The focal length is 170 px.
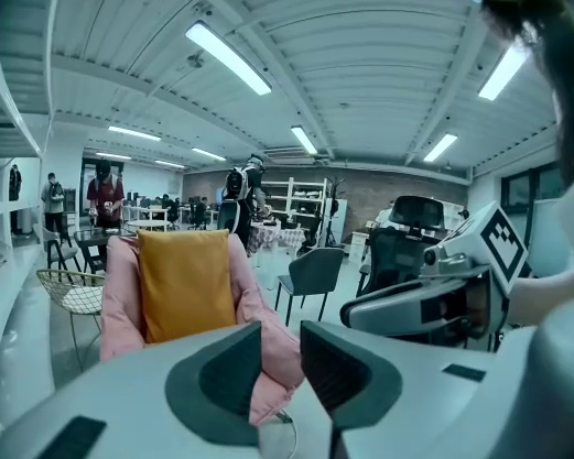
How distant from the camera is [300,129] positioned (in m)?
2.69

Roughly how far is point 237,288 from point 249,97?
3.02 metres

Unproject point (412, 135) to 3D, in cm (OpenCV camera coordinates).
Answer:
(244.7, -183.7, 260.6)

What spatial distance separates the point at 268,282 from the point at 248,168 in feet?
4.74

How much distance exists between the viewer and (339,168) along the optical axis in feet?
14.31

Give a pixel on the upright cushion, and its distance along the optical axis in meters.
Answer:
[184,282], 0.516 meters

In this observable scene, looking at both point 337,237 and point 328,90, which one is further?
point 337,237

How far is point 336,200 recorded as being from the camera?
270.7 centimetres

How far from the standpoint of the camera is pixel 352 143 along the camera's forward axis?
140.66 inches

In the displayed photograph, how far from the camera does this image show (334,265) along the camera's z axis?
116.2 cm

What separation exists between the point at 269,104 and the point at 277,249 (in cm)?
250.9

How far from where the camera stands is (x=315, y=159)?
429.9cm

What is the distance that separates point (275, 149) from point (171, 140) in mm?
2992

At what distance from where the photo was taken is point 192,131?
3510mm

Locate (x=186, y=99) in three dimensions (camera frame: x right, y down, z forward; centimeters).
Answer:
(-172.9, -235.8, 223.8)

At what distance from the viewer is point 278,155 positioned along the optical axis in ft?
14.67

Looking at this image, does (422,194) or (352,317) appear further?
(422,194)
